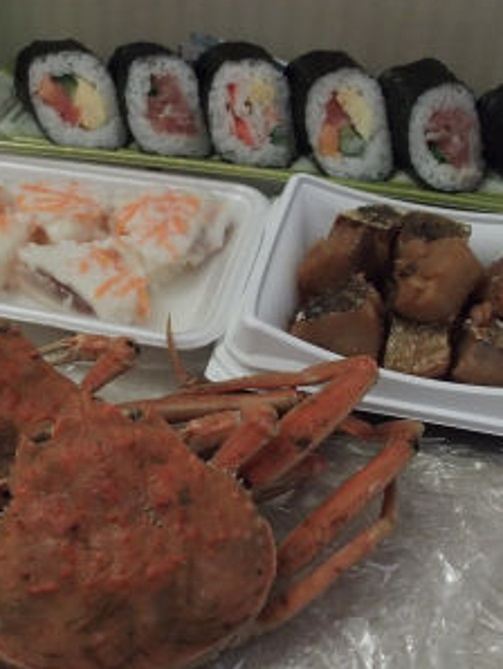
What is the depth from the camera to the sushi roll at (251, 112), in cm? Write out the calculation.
Opposite edges: (233, 41), (261, 168)
Physical span parallel to the image plane ≈ 6.2 cm
Span in the image = √((261 - 233)² + (168 - 41)²) = 130 px
Focal length ≈ 870 px
Depth = focal length · physical span / span in the image = 870 · 6.2 / 130 = 41.5 cm
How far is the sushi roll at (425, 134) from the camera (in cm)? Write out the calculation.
Opposite edges: (422, 58), (450, 193)
Physical span parallel to the image plane ≈ 6.4 cm
Span in the image = √((450 - 422)² + (193 - 58)²) = 138 px
Depth = focal length · physical span / span in the image = 870 · 6.4 / 138 = 40.3 cm
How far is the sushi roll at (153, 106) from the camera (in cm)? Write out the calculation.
Opposite edges: (143, 41), (177, 156)
Physical span parallel to the image plane ≈ 5.8 cm
Span in the image = √((177 - 143)² + (156 - 41)²) = 120 px
Depth = focal length · physical span / span in the image = 870 · 5.8 / 120 = 42.0 cm
